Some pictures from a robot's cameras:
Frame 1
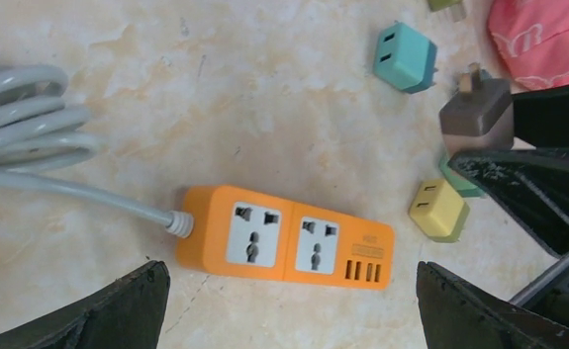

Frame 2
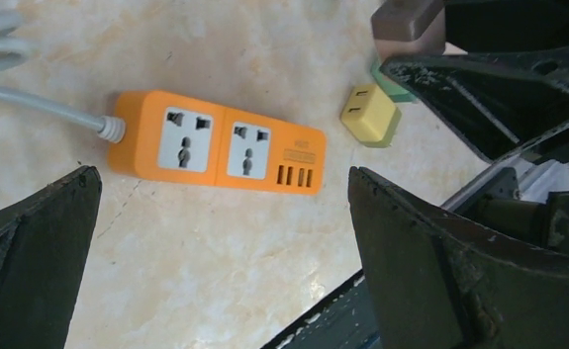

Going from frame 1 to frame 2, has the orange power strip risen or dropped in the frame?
risen

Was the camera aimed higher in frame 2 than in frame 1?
no

